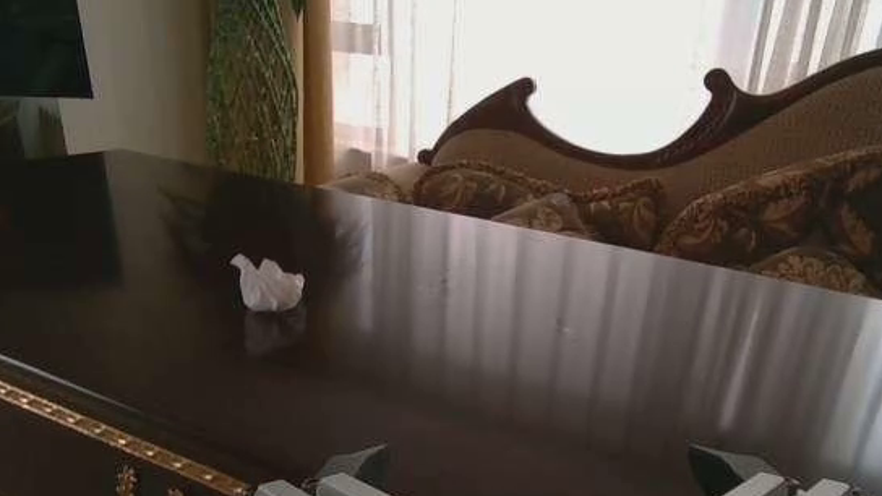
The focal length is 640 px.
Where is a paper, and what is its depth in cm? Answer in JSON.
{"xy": [266, 287], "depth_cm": 43.9}
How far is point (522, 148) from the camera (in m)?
1.92
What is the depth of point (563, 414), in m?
0.36
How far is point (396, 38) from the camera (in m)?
2.66
